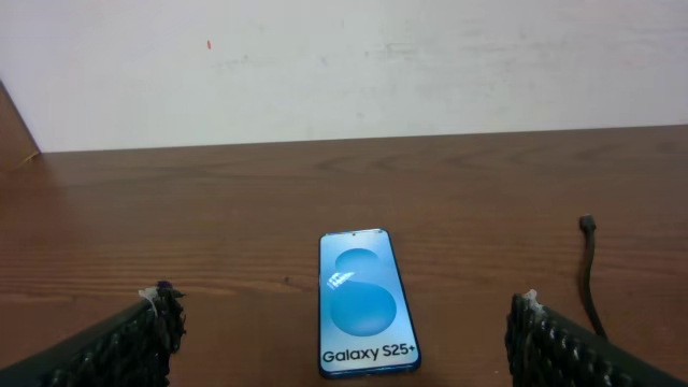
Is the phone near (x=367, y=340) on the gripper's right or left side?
Right

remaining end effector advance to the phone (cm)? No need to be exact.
12 cm

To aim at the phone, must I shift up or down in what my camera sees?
Down

